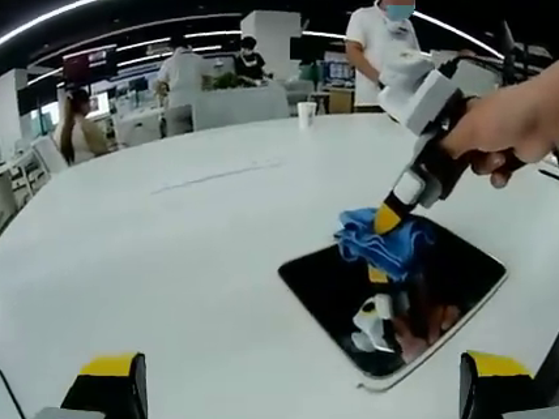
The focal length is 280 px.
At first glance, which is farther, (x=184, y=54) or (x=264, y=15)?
(x=264, y=15)

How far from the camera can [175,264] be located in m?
0.32

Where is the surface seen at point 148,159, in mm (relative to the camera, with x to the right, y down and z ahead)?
(-443, -178, 854)

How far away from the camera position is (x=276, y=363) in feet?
0.63

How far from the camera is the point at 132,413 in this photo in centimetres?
6.2

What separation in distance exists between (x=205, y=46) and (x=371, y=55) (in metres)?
4.87

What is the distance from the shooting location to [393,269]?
0.26 m

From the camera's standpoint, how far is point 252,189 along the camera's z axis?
0.51 m

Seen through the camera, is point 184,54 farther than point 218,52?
No

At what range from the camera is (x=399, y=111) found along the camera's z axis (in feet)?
0.79

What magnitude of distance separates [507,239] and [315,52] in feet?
16.38

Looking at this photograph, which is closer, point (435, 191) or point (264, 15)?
point (435, 191)

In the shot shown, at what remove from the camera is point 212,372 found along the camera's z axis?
0.612 ft

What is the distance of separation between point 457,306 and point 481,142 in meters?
0.16

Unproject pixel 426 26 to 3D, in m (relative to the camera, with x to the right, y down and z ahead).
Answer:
(2.889, -3.950, 4.211)

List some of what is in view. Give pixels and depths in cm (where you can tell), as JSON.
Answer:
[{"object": "cloth", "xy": [382, 244], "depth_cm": 28.2}, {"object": "mirror", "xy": [400, 293]}, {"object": "worktop", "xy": [157, 234], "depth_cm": 39.3}, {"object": "paper cup", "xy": [306, 114], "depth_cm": 105.6}]

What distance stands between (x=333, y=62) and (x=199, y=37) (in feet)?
9.38

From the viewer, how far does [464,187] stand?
478 mm
